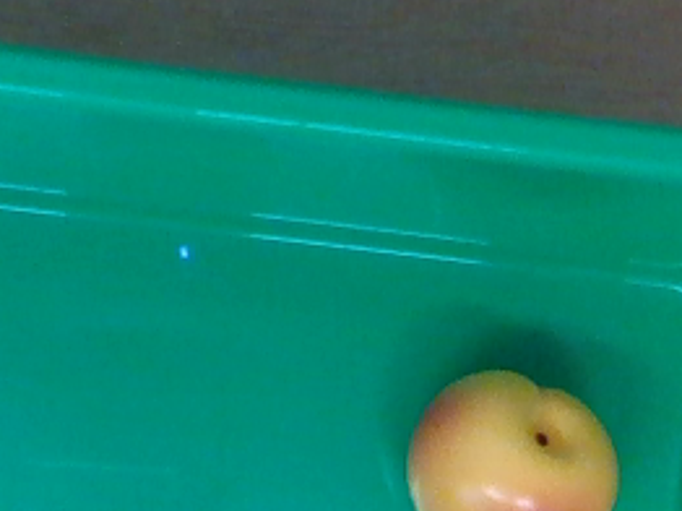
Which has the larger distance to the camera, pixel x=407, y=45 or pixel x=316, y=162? pixel x=407, y=45
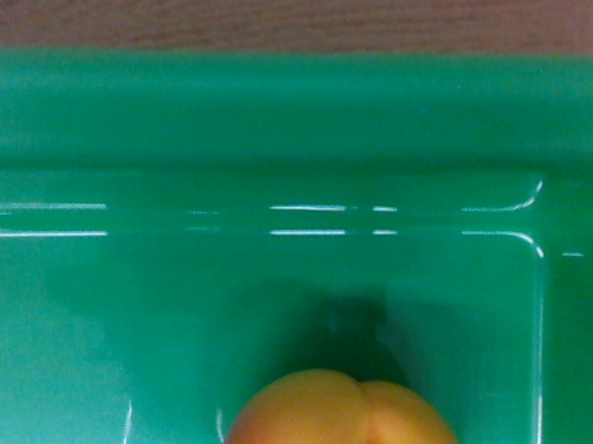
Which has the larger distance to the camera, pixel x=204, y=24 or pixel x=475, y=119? pixel x=204, y=24
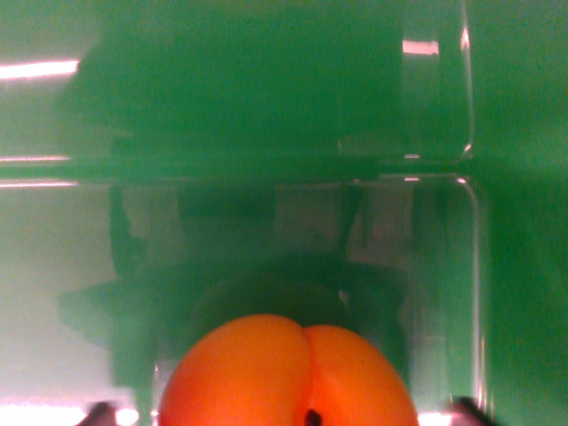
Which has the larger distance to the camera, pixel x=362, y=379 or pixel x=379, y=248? pixel x=379, y=248
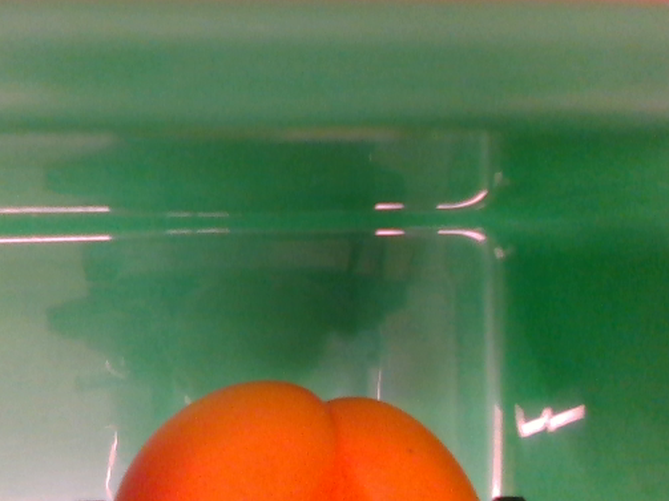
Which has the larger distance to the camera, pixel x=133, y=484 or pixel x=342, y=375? pixel x=342, y=375
